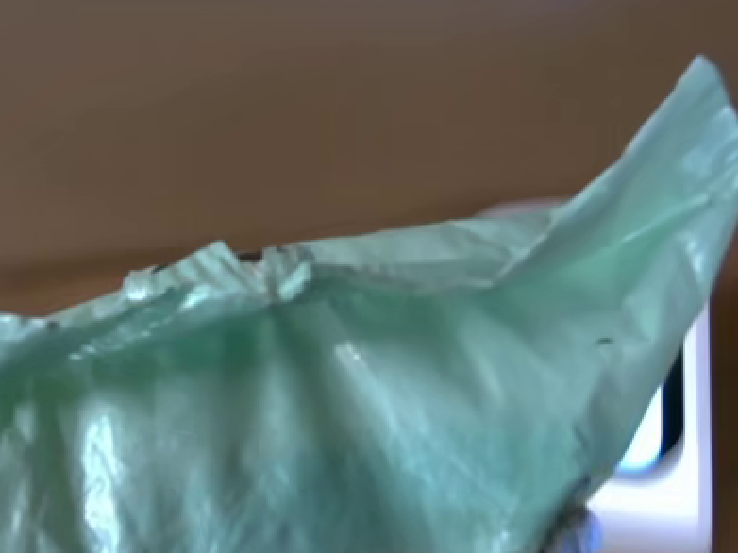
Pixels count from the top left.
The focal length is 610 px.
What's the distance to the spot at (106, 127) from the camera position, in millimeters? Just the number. 319
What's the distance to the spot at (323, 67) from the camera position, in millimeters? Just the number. 271
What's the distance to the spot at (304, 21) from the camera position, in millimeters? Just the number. 249
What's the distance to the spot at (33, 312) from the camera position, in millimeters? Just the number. 503
